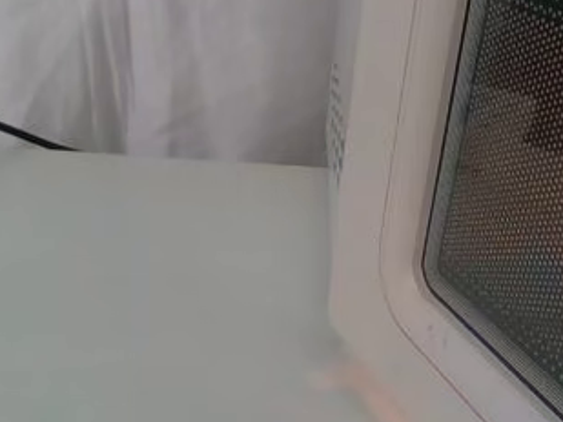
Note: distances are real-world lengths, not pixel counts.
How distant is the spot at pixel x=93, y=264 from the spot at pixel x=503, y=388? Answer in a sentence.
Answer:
The 3D distance between the spot at pixel x=503, y=388 and the spot at pixel x=93, y=264 comes to 25.0 centimetres.
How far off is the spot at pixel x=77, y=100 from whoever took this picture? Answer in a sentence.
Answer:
From where the picture was taken, the spot at pixel x=77, y=100 is about 61.3 centimetres away.
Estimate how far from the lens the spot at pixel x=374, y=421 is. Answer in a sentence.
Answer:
The spot at pixel x=374, y=421 has a depth from the camera of 31.6 centimetres.
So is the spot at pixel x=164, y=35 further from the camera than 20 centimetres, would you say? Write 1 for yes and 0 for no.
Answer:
1
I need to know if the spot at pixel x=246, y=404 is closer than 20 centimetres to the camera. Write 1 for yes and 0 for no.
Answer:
0
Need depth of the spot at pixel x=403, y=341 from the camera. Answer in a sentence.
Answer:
The camera sees the spot at pixel x=403, y=341 at a depth of 31.2 centimetres.
